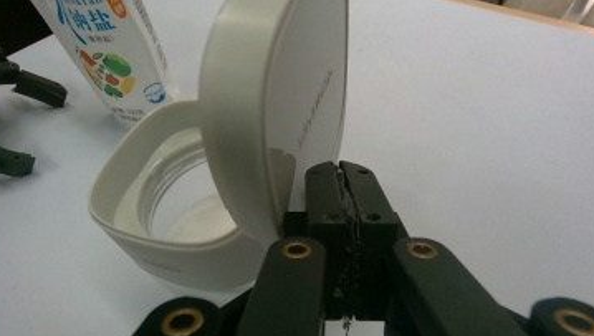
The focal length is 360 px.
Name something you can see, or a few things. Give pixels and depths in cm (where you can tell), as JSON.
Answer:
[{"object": "jar", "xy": [171, 220], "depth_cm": 25.9}, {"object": "lid", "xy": [278, 96]}]

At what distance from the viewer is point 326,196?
0.090 metres

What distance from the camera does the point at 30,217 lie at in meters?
0.277

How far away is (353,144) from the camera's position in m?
0.281

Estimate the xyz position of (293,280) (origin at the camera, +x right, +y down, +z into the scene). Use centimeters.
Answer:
(-0.1, 2.0, 6.3)

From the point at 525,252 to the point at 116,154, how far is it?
0.228 meters

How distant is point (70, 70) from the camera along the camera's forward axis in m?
0.403

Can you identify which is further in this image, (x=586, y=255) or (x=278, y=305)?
(x=586, y=255)

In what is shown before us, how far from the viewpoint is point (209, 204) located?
258 mm

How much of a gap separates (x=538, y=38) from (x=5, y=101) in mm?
537

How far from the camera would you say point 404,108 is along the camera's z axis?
0.299 meters

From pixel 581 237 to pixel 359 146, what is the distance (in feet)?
0.498

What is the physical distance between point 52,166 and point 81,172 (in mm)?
33

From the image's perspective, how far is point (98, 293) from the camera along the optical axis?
23.1 centimetres

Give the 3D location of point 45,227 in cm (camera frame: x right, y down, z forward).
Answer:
(-18.7, 4.4, 26.9)

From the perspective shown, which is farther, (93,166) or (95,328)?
(93,166)

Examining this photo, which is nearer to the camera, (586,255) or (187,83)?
(586,255)

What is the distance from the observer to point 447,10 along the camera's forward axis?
0.384m
